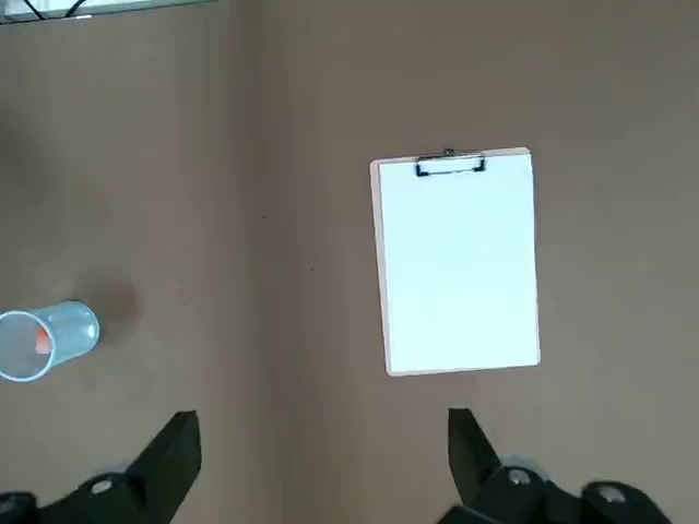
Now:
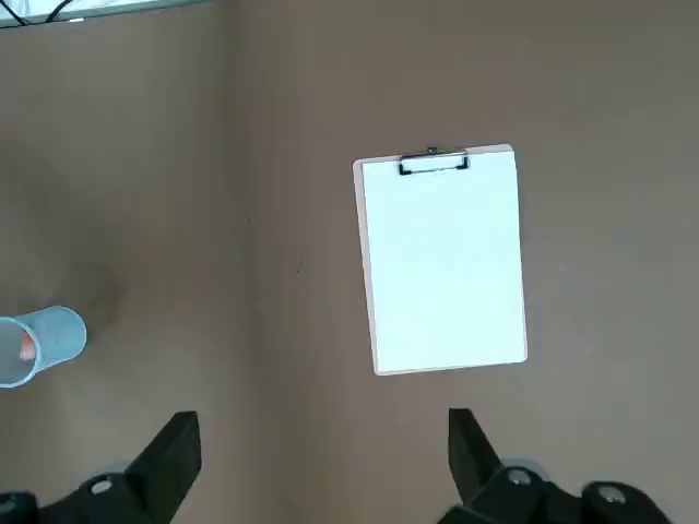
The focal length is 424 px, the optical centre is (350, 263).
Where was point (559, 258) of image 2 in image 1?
[573, 262]
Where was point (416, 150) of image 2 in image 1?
[433, 152]
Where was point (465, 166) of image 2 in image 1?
[482, 168]
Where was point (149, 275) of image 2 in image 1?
[163, 272]
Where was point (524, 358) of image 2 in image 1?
[537, 362]
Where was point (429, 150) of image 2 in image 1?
[446, 151]
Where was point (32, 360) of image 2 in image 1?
[47, 354]
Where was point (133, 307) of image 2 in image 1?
[147, 303]
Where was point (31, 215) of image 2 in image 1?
[46, 210]
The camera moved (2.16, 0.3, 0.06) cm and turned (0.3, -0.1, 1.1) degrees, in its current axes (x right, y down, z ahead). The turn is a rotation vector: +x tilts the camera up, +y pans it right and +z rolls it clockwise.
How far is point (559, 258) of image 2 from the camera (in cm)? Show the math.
Same point in image 1: (573, 262)
Lens distortion: small
Corrected for the turn = (573, 262) rotated by (-0.3, 0.1, -1.1) degrees = (574, 260)
Disparity in x = 574 - 559 = 15 px
Pixels from centre = 574 - 350 = 224 px
Depth = (focal length * move right - pixels from centre * move ahead) / disparity = (424 * 2.16 - 224 * 0.06) / 15 = (915.84 - 13.44) / 15 = 902.4 / 15 = 60.2 cm
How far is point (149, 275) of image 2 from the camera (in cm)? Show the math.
Same point in image 1: (163, 272)
Lens distortion: small
Corrected for the turn = (163, 272) rotated by (-0.3, 0.1, -1.1) degrees = (164, 278)
Disparity in x = 164 - 149 = 15 px
Pixels from centre = 164 - 350 = -186 px
Depth = (focal length * move right - pixels from centre * move ahead) / disparity = (424 * 2.16 - (-186) * 0.06) / 15 = (915.84 - (-11.16)) / 15 = 927 / 15 = 61.8 cm
